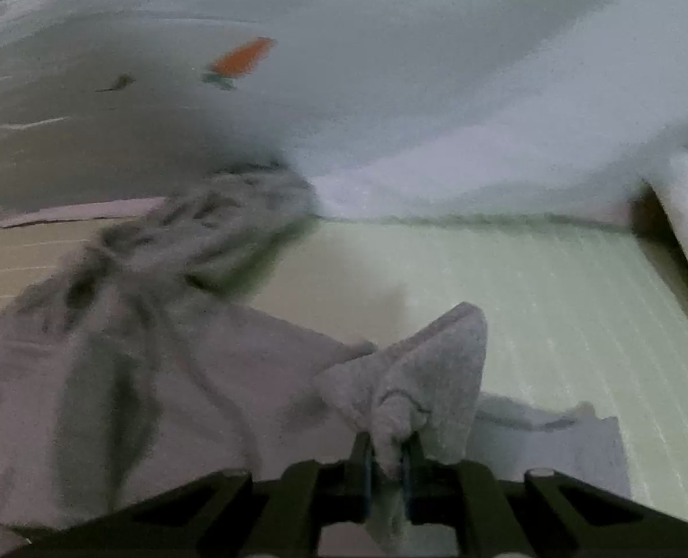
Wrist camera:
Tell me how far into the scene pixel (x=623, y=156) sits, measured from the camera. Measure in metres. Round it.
around 0.39 m
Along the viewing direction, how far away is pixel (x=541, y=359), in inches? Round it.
around 12 in
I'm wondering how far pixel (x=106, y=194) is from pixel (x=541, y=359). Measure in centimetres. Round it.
around 48 cm
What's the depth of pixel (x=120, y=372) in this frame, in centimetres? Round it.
around 25 cm
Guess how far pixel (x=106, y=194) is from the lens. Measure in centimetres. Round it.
around 45 cm
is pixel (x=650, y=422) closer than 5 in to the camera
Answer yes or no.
no
